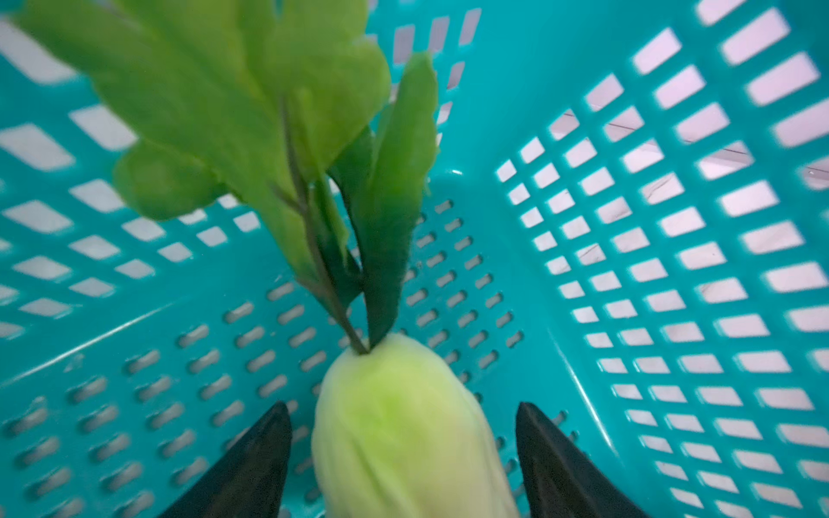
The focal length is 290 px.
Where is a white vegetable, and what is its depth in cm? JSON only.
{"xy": [404, 450], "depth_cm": 7.4}
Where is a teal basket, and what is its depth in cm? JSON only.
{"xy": [617, 281], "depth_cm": 10.2}
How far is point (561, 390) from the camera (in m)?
0.124
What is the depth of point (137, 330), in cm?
9.6
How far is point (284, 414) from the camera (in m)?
0.089
